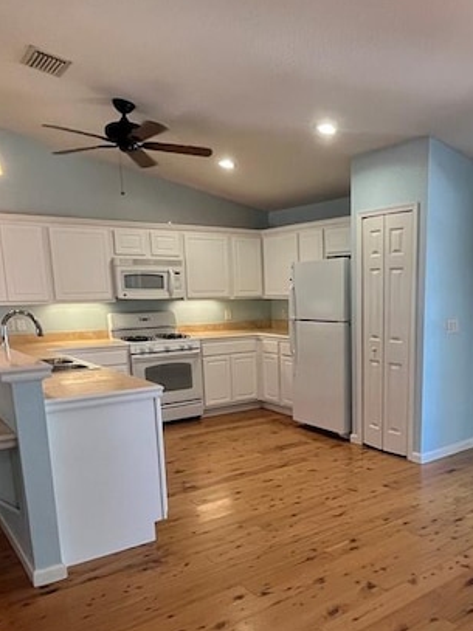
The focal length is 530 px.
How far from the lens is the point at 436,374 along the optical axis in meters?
4.16

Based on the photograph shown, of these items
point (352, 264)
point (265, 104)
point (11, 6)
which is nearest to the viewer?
point (11, 6)

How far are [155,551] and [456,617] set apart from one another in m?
1.67

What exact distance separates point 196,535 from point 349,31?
2901 millimetres

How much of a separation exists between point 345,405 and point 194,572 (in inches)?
101

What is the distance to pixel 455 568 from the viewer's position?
7.99 feet

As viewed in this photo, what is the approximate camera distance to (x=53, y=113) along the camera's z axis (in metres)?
5.08

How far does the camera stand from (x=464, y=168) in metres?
4.27

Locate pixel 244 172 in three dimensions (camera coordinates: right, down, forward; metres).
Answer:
(0.14, -1.39, 5.74)

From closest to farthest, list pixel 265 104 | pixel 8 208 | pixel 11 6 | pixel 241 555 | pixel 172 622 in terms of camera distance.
1. pixel 172 622
2. pixel 241 555
3. pixel 11 6
4. pixel 265 104
5. pixel 8 208

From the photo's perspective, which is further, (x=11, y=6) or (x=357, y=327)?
(x=357, y=327)

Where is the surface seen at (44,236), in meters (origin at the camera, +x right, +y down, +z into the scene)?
(-1.73, -0.67, 5.58)

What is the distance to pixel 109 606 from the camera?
2.44 metres

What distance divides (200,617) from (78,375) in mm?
1733

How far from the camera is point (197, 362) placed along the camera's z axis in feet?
19.5

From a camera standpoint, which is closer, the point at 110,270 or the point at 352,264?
the point at 352,264

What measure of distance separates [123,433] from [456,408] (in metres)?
2.89

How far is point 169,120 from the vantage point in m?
4.74

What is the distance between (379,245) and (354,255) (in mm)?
311

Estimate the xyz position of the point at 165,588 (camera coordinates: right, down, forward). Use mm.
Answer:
(-345, 1361, 2552)

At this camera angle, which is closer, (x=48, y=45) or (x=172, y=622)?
(x=172, y=622)

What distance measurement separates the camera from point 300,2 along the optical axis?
9.17 feet

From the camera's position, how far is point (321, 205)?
637 centimetres
